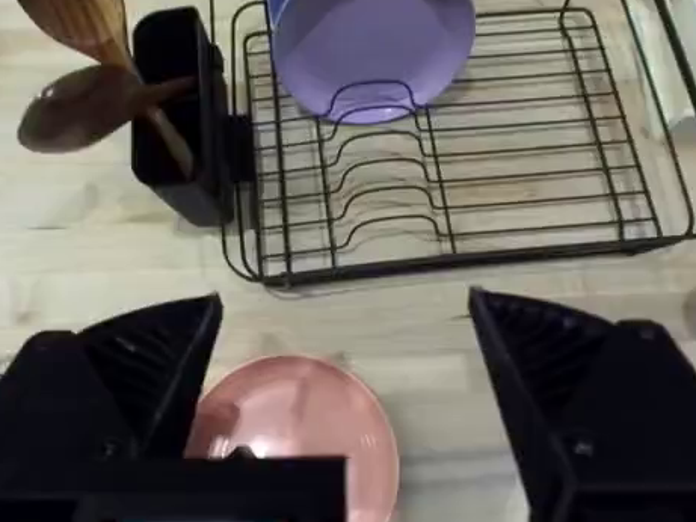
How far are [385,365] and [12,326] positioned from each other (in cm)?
32.7

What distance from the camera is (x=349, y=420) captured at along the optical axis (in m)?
0.456

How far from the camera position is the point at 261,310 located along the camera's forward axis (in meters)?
0.488

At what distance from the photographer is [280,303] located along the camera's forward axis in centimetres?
49.0

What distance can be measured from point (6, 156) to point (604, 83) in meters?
0.599

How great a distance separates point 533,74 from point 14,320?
1.802 ft

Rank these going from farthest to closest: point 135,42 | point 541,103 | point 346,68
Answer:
point 541,103
point 346,68
point 135,42

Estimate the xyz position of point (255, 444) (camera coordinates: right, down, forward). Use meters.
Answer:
(-0.075, 0.150, 0.452)

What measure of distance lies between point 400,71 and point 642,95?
0.840 feet

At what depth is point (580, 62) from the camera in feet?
1.884

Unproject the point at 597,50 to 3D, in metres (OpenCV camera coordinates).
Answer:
(0.260, -0.221, 0.579)

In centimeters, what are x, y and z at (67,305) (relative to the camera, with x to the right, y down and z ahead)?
(-24.9, 3.9, 48.4)

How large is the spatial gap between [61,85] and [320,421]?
0.311m

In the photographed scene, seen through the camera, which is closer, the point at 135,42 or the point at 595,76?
the point at 135,42

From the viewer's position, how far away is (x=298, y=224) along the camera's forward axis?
0.505 metres

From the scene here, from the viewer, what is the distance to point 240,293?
49.1cm

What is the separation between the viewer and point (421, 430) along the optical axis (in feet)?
1.515

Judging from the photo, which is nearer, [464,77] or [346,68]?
[346,68]

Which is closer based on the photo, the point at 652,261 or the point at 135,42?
the point at 135,42

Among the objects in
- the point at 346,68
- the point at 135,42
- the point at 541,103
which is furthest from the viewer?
the point at 541,103

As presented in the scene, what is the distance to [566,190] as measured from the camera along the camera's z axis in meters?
0.530

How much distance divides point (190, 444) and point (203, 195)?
20.4cm

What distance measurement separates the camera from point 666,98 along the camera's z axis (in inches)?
21.13
